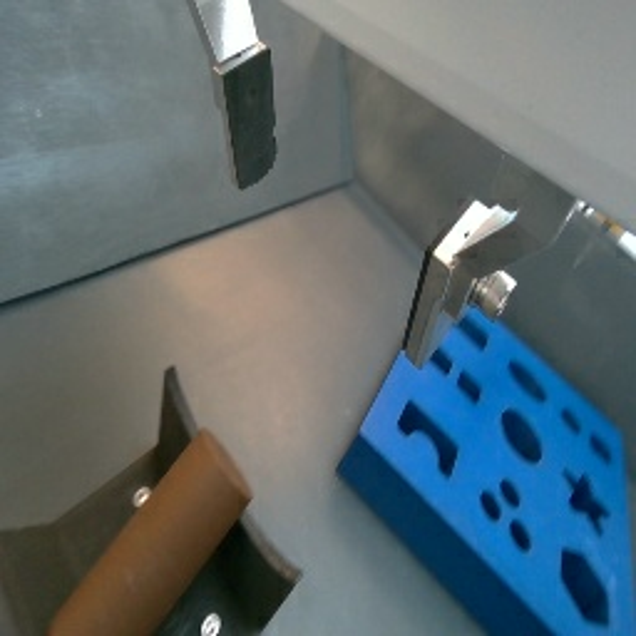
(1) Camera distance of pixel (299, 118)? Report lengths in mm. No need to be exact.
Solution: 523 mm.
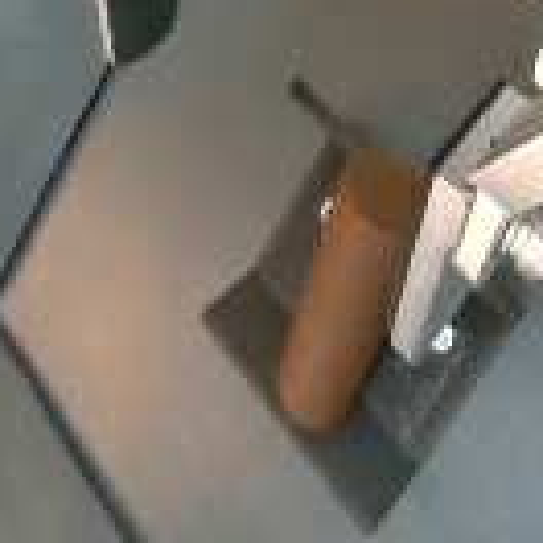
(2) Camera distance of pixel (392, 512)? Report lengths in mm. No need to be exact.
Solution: 338 mm.
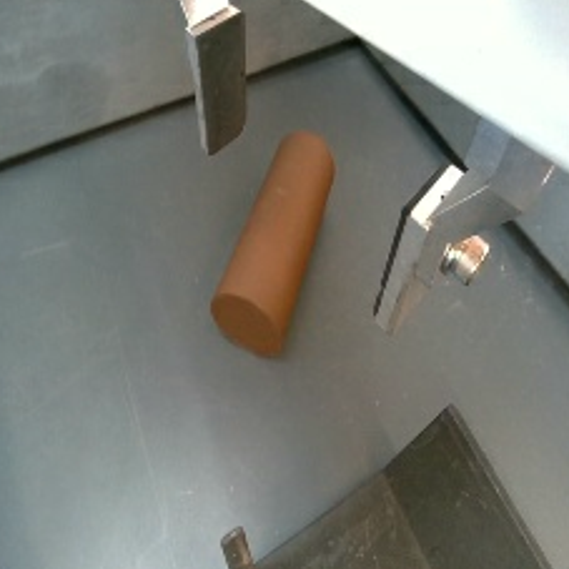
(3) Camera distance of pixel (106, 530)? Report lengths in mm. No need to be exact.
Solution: 177 mm.
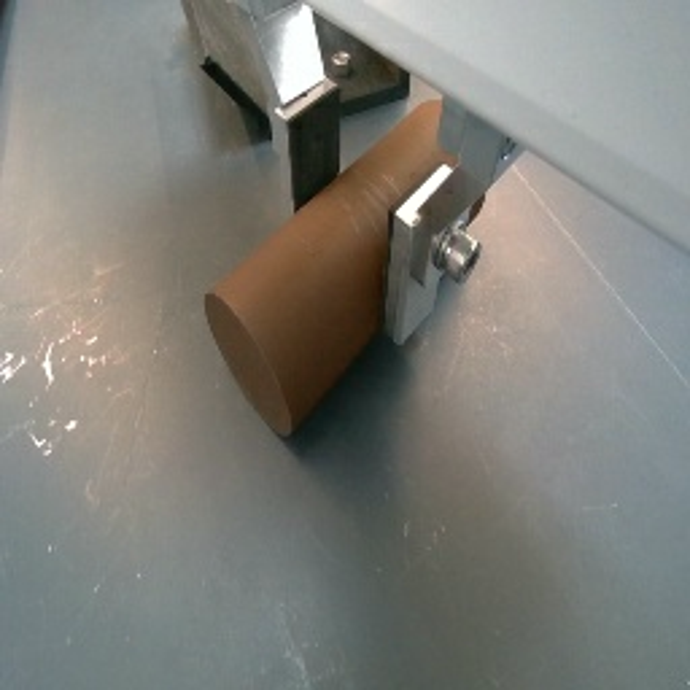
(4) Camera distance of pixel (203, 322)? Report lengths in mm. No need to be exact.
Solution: 162 mm.
